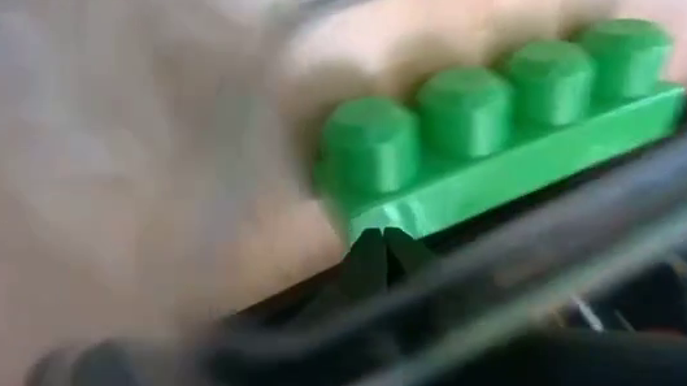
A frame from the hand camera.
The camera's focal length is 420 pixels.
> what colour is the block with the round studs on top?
bright green
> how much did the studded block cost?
i can't tell the price of the block from a photo.
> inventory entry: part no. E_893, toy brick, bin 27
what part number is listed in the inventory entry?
the part number listed is E_893.
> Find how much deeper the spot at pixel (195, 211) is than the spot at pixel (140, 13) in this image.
38 mm
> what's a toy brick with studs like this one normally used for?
snapping together with other bricks to build things
